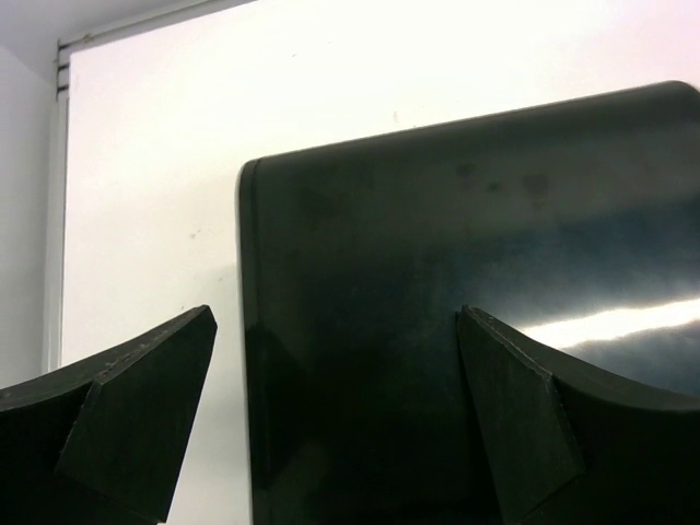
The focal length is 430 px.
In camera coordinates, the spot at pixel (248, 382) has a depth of 16.1 cm.
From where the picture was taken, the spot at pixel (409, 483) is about 14.2 cm away.
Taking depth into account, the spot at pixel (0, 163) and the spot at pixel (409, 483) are 55.6 cm apart.
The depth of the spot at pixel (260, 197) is 17.9 cm.
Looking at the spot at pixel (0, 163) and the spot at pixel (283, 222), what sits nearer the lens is the spot at pixel (283, 222).
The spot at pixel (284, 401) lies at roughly 15.6 cm from the camera.
